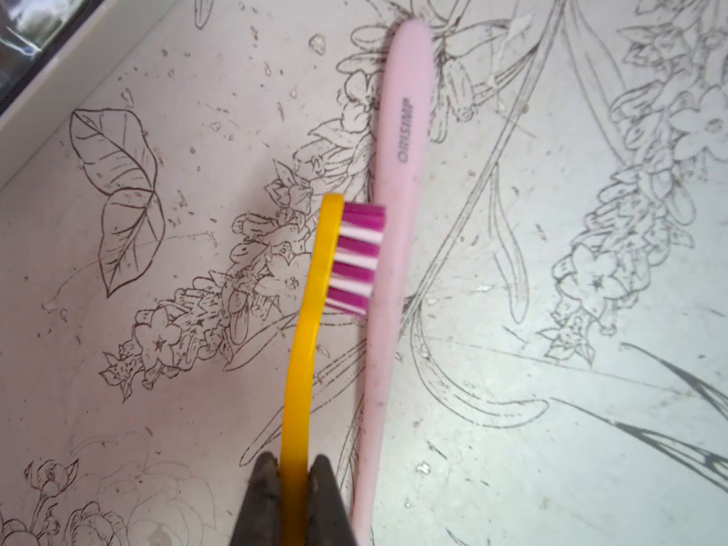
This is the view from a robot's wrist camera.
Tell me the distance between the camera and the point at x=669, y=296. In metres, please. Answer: Roughly 0.138 m
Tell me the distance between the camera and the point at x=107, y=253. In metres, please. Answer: Roughly 0.134 m
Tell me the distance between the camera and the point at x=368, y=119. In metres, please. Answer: Roughly 0.132 m
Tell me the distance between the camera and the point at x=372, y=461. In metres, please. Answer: Roughly 0.140 m
